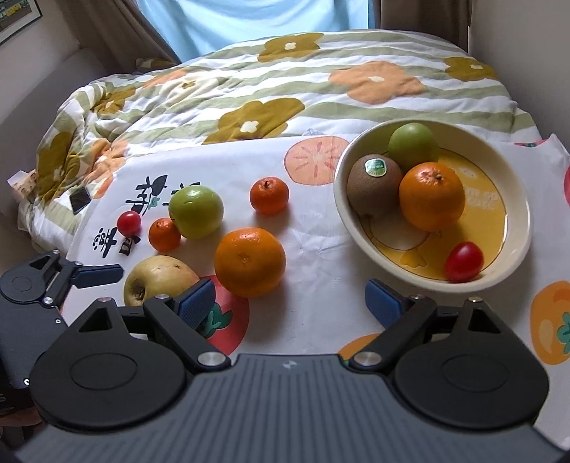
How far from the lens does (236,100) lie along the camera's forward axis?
31.05 inches

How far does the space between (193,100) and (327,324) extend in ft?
2.969

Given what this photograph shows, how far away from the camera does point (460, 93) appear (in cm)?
60.0

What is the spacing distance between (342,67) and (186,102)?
1.850 ft

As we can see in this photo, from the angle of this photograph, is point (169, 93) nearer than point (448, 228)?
No

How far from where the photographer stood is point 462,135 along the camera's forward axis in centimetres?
24.0

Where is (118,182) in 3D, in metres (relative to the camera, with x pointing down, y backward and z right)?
(-0.059, -0.366, -0.276)

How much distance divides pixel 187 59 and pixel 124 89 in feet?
1.777

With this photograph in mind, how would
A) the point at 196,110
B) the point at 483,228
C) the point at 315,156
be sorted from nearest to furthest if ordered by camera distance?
the point at 483,228, the point at 315,156, the point at 196,110

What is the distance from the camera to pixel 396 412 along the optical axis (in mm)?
38

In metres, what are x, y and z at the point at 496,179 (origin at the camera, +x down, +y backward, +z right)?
(-0.042, -0.217, 0.224)

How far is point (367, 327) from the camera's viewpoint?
7.41 inches

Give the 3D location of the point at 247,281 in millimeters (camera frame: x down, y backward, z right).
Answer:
(47, -196, -31)

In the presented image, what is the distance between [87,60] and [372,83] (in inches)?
63.12

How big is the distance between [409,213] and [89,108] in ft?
4.032

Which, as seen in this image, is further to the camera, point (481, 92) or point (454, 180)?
point (481, 92)

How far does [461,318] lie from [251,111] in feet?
2.439

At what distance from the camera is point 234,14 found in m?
1.146

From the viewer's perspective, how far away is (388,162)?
0.722ft

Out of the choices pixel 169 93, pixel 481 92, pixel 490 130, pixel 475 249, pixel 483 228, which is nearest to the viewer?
pixel 475 249

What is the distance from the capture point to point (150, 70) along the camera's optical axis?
127.0 cm

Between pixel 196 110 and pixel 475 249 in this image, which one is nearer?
pixel 475 249

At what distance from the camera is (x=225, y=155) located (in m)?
0.340
